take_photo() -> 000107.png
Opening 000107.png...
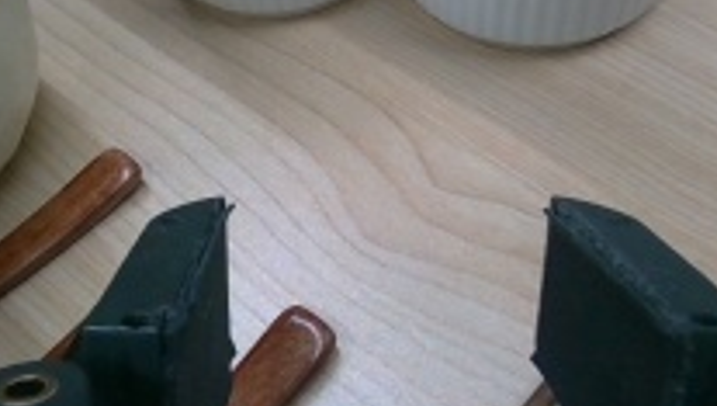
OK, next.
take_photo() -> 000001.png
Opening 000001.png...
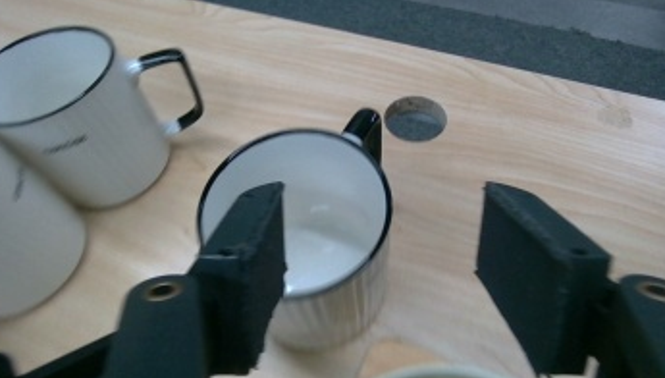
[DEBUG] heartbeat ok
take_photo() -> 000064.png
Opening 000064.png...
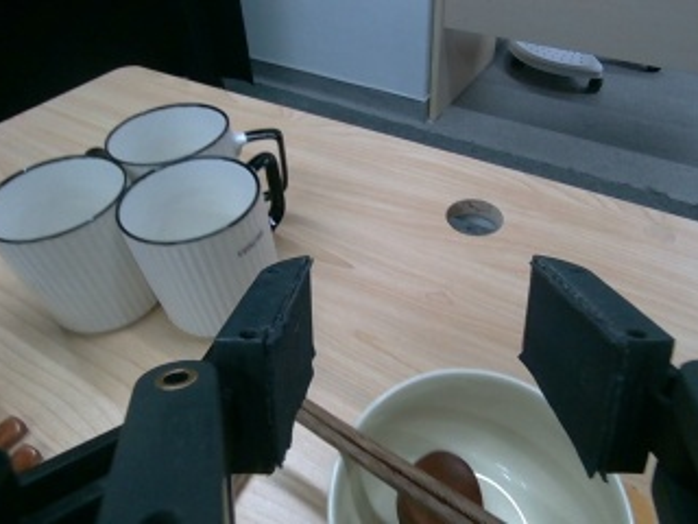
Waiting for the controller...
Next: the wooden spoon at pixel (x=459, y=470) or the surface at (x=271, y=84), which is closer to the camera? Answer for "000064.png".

The wooden spoon at pixel (x=459, y=470) sits closer.

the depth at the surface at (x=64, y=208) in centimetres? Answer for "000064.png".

It's about 35.1 centimeters away.

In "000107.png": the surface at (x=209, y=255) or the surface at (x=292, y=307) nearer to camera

the surface at (x=209, y=255)

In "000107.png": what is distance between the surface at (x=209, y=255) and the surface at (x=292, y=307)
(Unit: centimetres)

Around 9.6 centimeters.

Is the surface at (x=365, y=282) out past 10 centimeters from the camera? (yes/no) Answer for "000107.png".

yes

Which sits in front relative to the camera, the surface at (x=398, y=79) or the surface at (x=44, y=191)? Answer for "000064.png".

Should be the surface at (x=44, y=191).

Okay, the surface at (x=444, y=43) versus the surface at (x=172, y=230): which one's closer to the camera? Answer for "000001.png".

The surface at (x=172, y=230) is in front.

